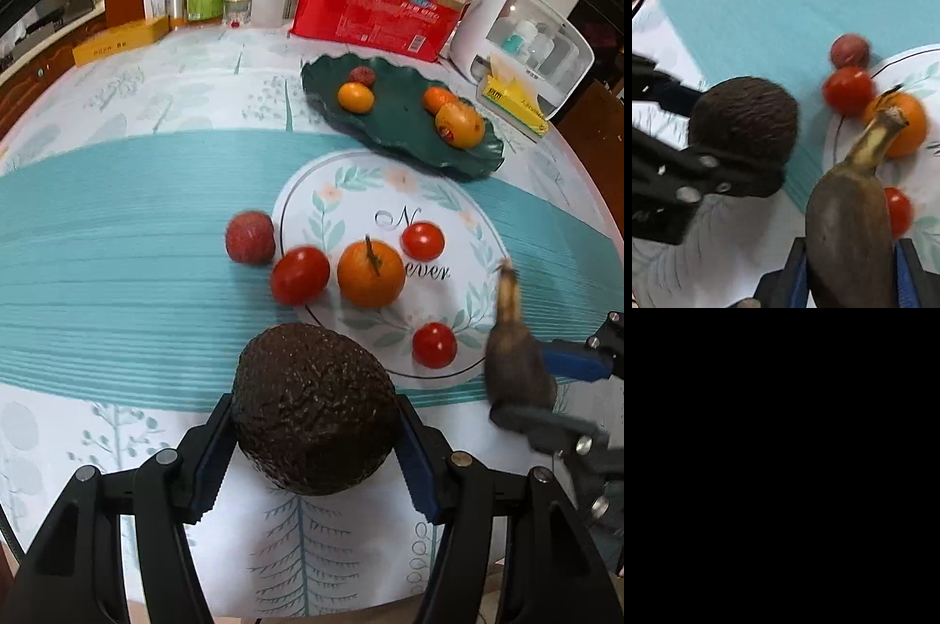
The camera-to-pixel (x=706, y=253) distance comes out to 19.3 centimetres.
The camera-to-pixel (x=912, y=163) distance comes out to 18.1 centimetres.
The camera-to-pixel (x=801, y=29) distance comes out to 27.7 centimetres.
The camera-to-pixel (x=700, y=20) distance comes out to 34.3 centimetres.
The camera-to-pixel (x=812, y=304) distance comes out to 15.7 centimetres.
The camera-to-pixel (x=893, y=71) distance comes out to 22.1 centimetres.
